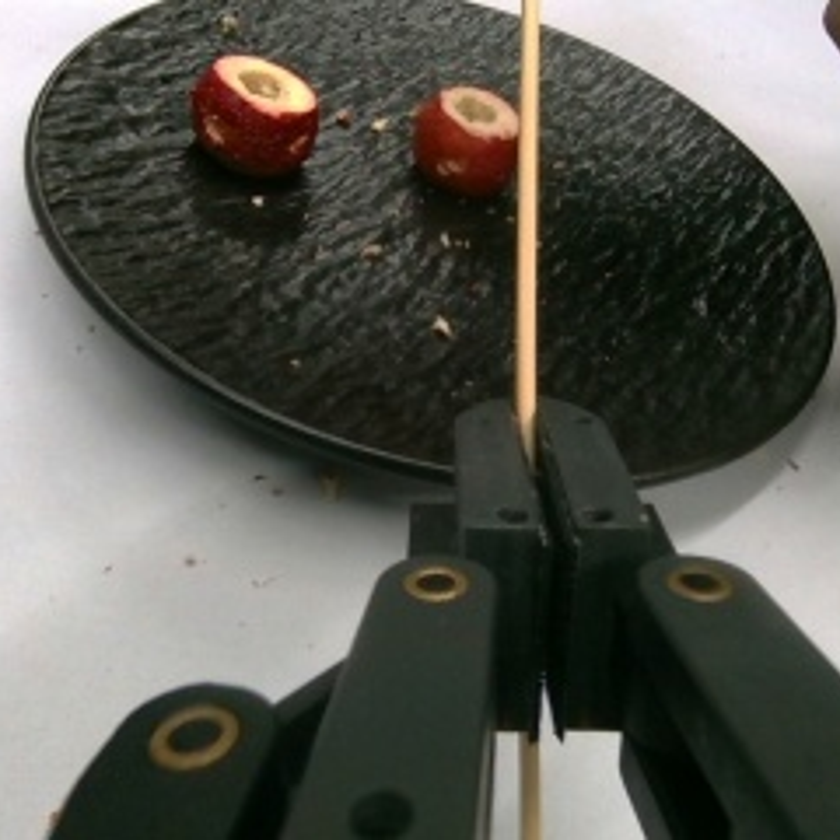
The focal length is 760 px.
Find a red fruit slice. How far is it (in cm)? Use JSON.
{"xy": [257, 113], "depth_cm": 18.2}
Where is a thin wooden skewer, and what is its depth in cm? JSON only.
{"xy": [530, 414], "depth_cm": 10.4}
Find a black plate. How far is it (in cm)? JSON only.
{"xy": [215, 260], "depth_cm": 16.9}
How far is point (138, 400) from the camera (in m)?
0.16
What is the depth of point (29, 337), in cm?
16.1
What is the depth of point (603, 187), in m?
0.23
